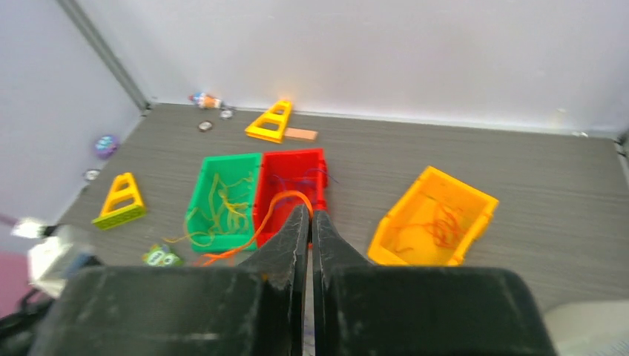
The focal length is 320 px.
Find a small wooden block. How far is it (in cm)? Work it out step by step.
Pixel: (295, 133)
Endpoints: (284, 132), (316, 137)
Apparent size = sqrt((316 - 284)^2 + (137 - 132)^2) = 32 px
Real size: about 7.9 cm
Depth = focal length * real size / apparent size = 320 * 7.9 / 32 = 79.0 cm
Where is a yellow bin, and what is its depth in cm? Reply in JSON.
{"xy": [431, 226], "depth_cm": 55.9}
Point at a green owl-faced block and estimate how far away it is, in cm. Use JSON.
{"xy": [160, 257], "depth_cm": 59.1}
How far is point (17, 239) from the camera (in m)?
0.70
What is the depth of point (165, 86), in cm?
89.2
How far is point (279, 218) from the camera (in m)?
0.61
